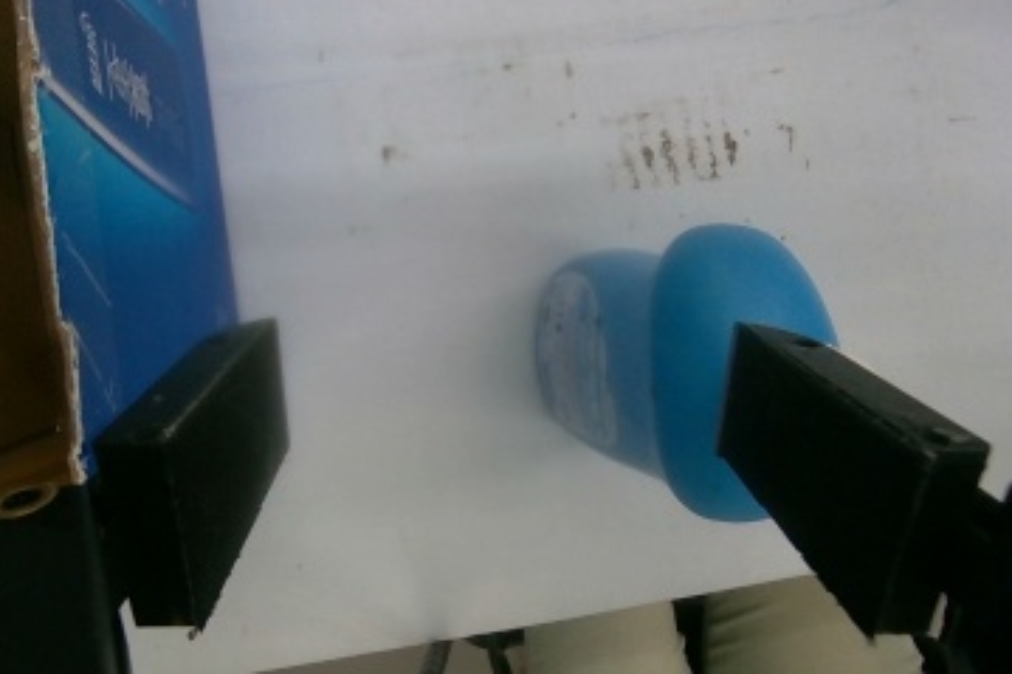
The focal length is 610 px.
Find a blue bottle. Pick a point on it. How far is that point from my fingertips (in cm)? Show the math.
Where the fingertips would meet: pixel (495, 376), depth ≈ 11.4 cm
Blue bottle: pixel (638, 314), depth ≈ 18.3 cm
Forward = object depth - fingertip depth = 18.3 - 11.4 = 6.9 cm
Right of the fingertips ≈ 4.9 cm
Down from the fingertips ≈ -1.4 cm
Total distance = sqrt(forward^2 + right^2 + down^2) = sqrt(6.9^2 + 4.9^2 + (-1.4)^2) = 8.6 cm
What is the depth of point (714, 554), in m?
0.34
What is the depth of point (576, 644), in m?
0.46
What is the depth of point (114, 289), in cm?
17.7
